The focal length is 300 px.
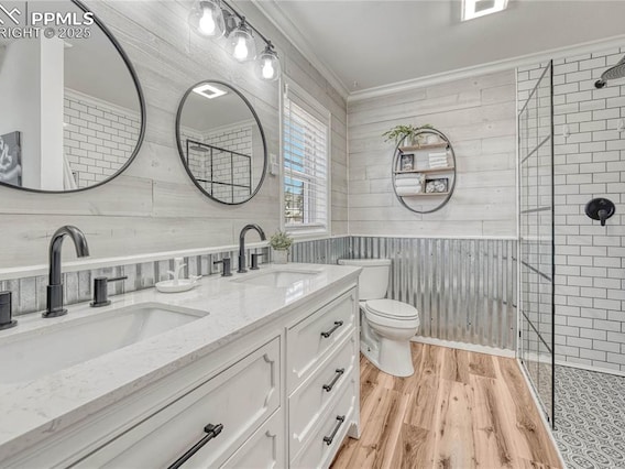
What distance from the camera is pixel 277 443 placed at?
942 millimetres

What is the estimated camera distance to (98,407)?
1.49 ft

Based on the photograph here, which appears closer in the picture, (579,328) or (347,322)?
(347,322)

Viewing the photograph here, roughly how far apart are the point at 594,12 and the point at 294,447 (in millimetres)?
3106

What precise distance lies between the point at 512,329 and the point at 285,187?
2.27 meters

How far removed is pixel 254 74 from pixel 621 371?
3.36 metres

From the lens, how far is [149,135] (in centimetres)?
122

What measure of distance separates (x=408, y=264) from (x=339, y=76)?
1.91 m

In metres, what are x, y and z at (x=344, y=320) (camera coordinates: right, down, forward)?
(0.16, 0.42, 1.49)

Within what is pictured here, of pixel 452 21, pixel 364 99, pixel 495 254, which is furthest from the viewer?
pixel 364 99

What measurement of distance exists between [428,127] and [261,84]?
1.73 metres

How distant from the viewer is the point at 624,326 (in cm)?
230

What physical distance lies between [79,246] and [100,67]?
2.30 feet

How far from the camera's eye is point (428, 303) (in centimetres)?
291

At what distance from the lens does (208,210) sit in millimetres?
1513

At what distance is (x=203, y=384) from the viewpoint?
26.1 inches

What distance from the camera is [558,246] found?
8.25ft

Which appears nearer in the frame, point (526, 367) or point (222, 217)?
point (222, 217)

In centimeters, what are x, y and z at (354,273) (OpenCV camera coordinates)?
(22, 20, 156)

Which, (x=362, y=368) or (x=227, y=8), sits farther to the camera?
(x=362, y=368)

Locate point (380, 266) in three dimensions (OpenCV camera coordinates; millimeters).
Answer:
(625, 301, 2832)

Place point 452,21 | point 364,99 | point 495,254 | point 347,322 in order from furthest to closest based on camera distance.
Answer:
point 364,99
point 495,254
point 452,21
point 347,322

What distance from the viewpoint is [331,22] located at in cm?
212
